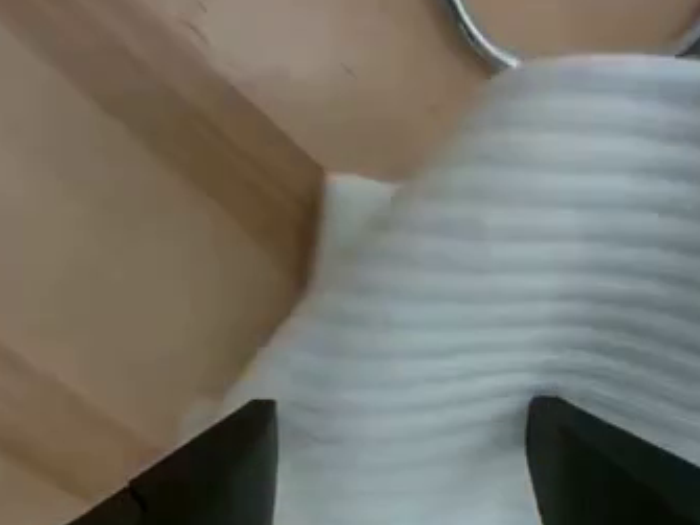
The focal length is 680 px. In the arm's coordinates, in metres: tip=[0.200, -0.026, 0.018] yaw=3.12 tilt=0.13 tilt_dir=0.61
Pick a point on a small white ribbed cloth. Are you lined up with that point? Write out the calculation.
Small white ribbed cloth: pixel (671, 239)
Spot straight below the gripper: (419, 409)
Error right in the image ~ 0.037 m
Error up in the image ~ 0.030 m
Image right, in the arm's axes = (cos(yaw), sin(yaw)) = (cos(3.12), sin(3.12)) = (-1.000, 0.022)
Image up, in the arm's axes = (-sin(yaw), cos(yaw)) = (-0.022, -1.000)
Move = error right * image right + error up * image up = 0.037 * (-1.000, 0.022) + 0.030 * (-0.022, -1.000) = (-0.038, -0.029) m
New position = tip + move = (0.200, -0.026) + (-0.038, -0.029) = (0.162, -0.055) m
Distance to move = sqrt((-0.038)**2 + (-0.029)**2) = 0.048 m
Lined up (within 0.02 m)? 0.048 >= 0.02, so no
